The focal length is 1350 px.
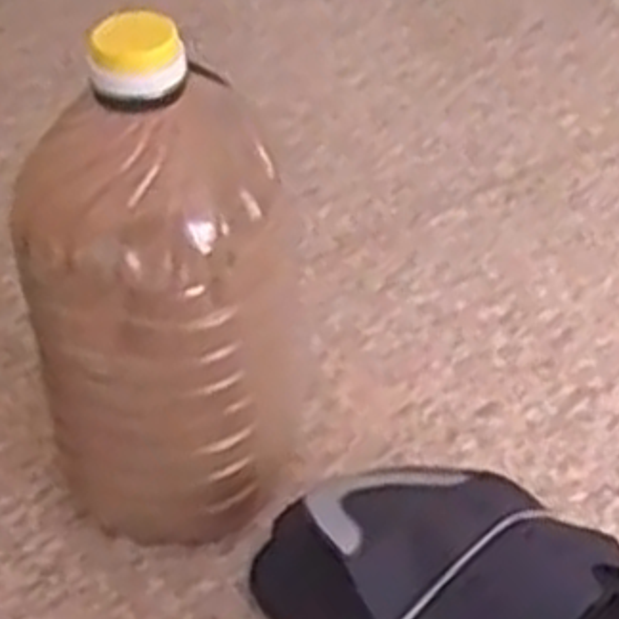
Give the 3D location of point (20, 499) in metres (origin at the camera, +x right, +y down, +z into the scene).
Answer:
(-0.218, 0.142, 1.038)

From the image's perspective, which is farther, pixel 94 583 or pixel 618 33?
pixel 618 33

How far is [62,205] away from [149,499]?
267 mm

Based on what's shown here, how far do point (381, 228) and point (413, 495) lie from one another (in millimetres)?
335

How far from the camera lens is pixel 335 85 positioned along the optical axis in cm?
132.2

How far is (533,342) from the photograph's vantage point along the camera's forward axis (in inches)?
44.16

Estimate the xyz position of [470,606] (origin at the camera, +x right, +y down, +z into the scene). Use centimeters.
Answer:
(10.2, 18.7, 86.9)

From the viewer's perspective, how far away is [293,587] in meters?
0.963

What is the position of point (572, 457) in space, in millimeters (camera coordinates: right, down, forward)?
(203, 113, 1051)

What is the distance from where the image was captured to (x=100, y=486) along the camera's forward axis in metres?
0.992

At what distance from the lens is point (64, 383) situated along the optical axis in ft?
3.027

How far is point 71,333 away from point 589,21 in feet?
2.436

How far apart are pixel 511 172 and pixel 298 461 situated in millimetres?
377

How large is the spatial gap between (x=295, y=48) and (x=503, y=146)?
24.4 cm

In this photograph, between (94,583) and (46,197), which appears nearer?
(46,197)

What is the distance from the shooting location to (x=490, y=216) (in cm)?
121.2

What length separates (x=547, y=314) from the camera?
3.733ft

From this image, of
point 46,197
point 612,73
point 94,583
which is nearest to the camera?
point 46,197

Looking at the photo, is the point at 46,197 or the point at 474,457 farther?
the point at 474,457

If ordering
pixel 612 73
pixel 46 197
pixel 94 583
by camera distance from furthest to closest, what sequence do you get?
pixel 612 73 → pixel 94 583 → pixel 46 197

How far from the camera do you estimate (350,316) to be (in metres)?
1.146

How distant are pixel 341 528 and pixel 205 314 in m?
0.169

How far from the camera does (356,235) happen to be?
121.0 cm
